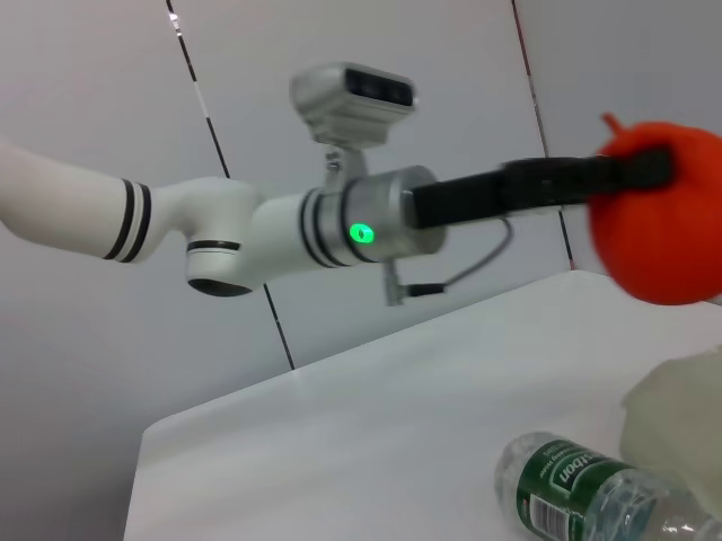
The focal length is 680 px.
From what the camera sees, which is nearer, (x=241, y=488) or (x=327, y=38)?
(x=241, y=488)

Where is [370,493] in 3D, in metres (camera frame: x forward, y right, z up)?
(0.538, 0.002, -0.174)

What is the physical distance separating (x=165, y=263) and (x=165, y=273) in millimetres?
13

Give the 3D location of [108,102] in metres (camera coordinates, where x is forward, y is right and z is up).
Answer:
(0.781, -0.294, 0.193)

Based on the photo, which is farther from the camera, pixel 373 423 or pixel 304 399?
pixel 304 399

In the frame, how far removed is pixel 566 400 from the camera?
0.591 m

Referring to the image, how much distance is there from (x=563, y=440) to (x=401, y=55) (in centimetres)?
56.5

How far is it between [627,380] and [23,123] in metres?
0.682

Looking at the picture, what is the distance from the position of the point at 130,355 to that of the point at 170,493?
10.06 inches

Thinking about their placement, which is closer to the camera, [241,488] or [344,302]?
[241,488]

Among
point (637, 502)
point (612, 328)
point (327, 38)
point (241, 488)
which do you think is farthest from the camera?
point (327, 38)

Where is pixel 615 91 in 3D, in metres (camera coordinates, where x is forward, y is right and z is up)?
(0.737, 0.264, 0.193)

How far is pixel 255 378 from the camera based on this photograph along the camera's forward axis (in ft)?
2.908

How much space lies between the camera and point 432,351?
0.795 meters

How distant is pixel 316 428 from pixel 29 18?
53.7cm

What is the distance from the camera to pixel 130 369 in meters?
0.849

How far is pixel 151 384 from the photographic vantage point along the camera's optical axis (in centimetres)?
85.8

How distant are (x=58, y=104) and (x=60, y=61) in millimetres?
47

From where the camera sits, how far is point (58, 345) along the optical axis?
82.2cm

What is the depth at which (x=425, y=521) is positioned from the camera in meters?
0.483

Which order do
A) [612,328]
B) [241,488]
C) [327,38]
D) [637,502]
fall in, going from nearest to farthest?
[637,502], [241,488], [612,328], [327,38]

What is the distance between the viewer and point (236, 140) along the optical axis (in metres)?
0.818

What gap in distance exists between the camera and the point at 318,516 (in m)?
0.527
